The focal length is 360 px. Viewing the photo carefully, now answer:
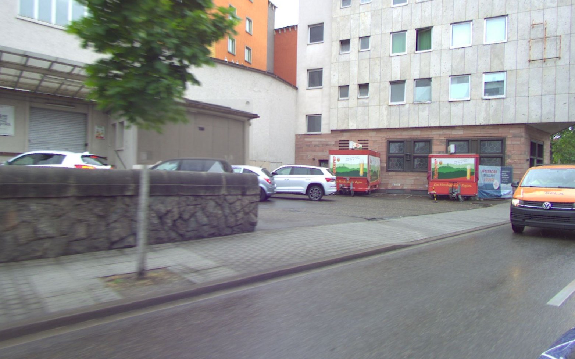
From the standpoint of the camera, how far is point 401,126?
2590cm

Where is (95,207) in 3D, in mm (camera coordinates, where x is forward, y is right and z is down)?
(5949, -3251, 463)

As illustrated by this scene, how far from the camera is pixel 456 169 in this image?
68.8ft

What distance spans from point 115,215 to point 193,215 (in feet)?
5.15

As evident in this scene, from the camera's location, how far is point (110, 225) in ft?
20.1

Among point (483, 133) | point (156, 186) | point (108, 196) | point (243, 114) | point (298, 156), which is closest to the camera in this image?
point (108, 196)

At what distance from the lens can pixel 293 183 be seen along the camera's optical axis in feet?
58.0

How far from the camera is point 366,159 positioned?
73.8ft

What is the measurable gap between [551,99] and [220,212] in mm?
22708

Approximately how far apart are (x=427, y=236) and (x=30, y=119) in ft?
56.2

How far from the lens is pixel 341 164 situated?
2309 cm

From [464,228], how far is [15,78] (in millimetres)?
17331

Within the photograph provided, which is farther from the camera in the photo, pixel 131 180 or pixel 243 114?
pixel 243 114

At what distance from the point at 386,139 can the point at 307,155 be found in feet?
19.7

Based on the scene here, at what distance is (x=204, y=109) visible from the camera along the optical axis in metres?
18.0

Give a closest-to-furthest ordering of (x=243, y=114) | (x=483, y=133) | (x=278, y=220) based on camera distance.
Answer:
(x=278, y=220) < (x=243, y=114) < (x=483, y=133)

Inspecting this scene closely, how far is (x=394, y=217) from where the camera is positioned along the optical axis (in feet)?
41.2

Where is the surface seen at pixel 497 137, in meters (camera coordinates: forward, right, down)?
(23.64, 12.93, -2.53)

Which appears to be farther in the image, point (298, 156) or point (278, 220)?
point (298, 156)

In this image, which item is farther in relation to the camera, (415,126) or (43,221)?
(415,126)

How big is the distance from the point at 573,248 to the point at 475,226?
2945 mm

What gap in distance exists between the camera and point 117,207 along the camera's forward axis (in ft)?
20.3

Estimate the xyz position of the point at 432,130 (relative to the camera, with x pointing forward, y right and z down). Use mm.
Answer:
(25109, 9630, -3177)
